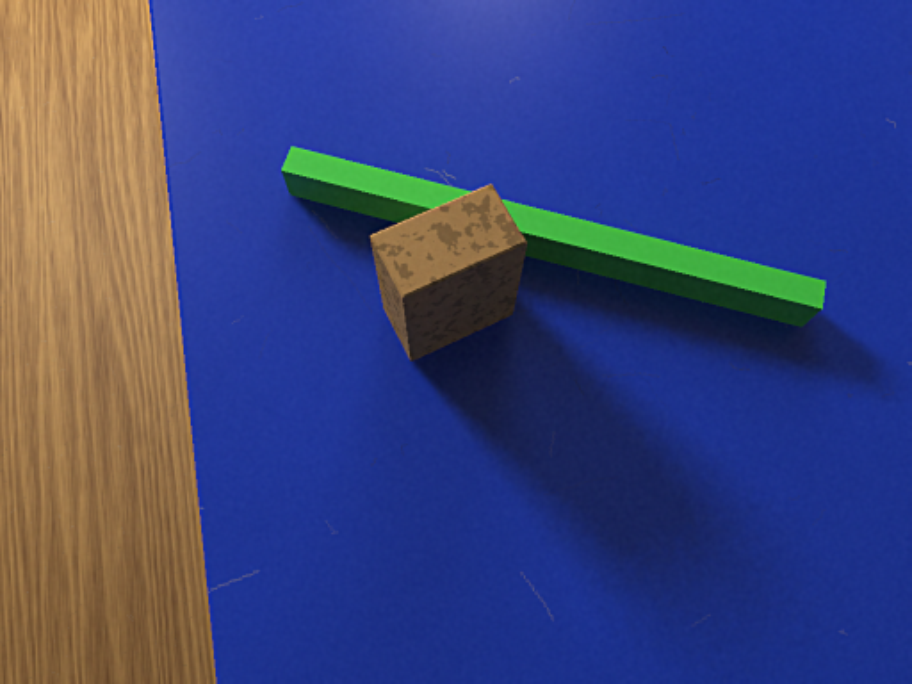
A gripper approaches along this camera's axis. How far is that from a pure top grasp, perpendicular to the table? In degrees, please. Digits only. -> 21
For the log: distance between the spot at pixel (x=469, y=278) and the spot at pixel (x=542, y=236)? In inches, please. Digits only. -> 2.3
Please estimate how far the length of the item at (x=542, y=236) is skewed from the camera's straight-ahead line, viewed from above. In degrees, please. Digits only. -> 76
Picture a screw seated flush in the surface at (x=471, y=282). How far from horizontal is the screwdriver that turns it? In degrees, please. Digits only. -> 0
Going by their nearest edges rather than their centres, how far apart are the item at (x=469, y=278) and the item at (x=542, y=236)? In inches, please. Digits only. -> 0.3
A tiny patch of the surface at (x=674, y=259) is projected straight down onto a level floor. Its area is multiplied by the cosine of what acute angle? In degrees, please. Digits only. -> 1
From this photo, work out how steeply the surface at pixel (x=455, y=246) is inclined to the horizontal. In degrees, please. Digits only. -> 0
